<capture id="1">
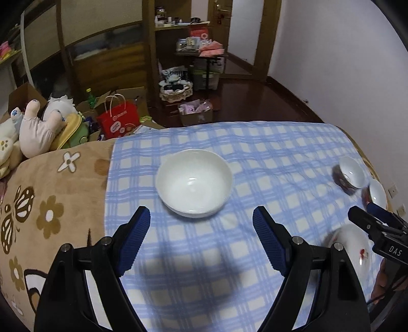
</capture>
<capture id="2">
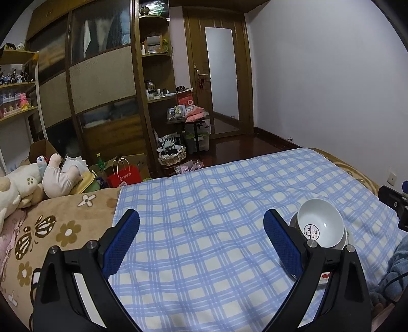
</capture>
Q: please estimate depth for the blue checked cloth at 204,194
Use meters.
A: About 0.479 m
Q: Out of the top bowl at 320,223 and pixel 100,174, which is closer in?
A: The top bowl at 320,223
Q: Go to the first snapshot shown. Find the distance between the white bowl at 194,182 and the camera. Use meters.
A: About 0.318 m
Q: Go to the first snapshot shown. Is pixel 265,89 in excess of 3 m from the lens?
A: No
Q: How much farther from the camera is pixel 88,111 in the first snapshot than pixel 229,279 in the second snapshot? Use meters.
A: 0.482 m
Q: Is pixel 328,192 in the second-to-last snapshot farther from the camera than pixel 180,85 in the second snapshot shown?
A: No
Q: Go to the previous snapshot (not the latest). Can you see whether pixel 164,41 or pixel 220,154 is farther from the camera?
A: Pixel 164,41
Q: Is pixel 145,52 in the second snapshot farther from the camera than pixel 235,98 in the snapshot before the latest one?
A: No
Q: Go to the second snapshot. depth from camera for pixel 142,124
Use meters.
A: About 1.312 m
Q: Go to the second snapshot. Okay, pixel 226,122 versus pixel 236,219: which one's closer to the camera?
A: Pixel 236,219
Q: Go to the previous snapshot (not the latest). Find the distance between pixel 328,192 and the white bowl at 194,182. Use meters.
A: About 0.331 m
